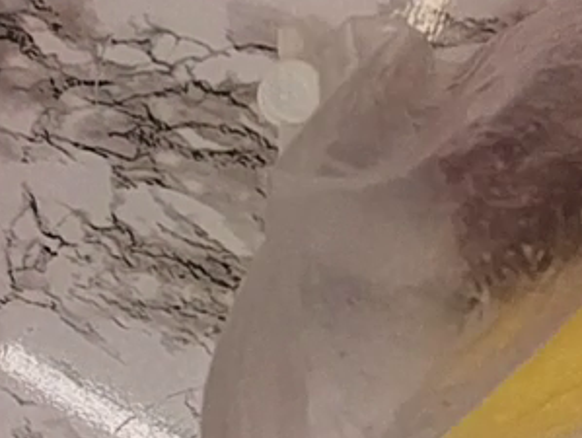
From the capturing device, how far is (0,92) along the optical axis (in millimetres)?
275

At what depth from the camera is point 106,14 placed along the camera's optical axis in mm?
269

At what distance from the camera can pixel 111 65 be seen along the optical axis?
27.0 centimetres

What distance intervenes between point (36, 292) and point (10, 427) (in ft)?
0.222

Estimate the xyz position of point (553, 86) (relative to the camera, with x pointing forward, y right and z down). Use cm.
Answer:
(25.8, 10.8, -5.4)

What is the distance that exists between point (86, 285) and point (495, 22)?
0.661 feet

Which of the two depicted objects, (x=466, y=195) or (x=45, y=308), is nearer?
(x=466, y=195)

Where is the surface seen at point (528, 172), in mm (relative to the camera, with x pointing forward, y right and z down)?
(254, 94, -18)

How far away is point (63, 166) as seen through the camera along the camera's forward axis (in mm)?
274

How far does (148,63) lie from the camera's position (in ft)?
0.880

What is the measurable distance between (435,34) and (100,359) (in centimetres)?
19.5

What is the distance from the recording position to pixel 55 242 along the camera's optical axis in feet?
0.907

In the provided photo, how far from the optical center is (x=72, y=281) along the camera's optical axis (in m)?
0.277

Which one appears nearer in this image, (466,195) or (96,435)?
(466,195)

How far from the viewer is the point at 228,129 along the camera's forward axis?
0.876 feet

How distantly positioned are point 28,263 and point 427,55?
0.190 meters

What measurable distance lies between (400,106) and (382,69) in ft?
0.053

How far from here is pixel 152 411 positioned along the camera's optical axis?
27.7 cm

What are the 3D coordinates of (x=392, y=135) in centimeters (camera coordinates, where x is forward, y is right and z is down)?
(26.2, 4.0, -3.3)

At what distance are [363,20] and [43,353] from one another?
19.7cm

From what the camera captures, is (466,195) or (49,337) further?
(49,337)
